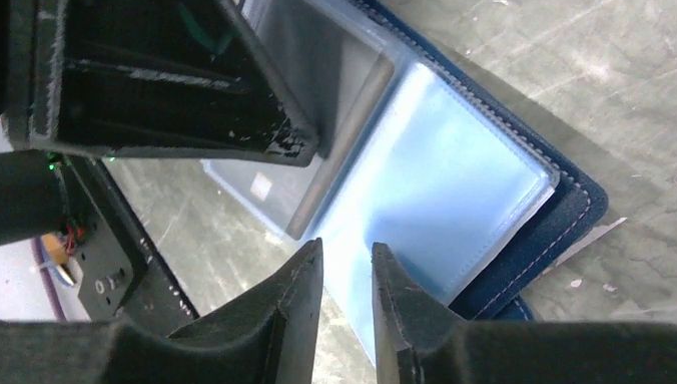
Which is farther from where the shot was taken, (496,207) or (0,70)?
(496,207)

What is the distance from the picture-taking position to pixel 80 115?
116mm

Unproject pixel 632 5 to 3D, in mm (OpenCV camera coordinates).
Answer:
(77, -49, 110)

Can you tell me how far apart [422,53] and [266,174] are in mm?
79

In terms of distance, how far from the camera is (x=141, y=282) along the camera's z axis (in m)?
0.303

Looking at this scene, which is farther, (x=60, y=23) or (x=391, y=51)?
(x=391, y=51)

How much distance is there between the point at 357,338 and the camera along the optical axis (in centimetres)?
19.4

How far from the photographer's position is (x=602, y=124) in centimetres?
11.9

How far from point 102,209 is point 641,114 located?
0.310 m

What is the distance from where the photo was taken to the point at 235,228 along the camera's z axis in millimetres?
232

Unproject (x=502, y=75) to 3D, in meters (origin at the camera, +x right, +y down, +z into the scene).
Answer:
(0.051, -0.036, 0.134)

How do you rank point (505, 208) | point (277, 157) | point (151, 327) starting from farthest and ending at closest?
1. point (151, 327)
2. point (277, 157)
3. point (505, 208)

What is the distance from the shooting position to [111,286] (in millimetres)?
308

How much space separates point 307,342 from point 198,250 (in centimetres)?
16.2

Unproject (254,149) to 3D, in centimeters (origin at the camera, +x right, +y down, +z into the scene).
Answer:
(-2.8, -1.4, 14.7)

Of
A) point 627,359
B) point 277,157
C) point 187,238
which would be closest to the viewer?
point 627,359

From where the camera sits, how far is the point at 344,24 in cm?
14.5

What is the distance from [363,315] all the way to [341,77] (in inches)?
3.71

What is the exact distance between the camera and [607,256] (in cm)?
12.5

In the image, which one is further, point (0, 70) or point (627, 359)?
point (0, 70)

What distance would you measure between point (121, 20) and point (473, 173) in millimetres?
105

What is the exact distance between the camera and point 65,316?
1.310 feet

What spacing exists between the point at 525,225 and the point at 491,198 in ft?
0.045
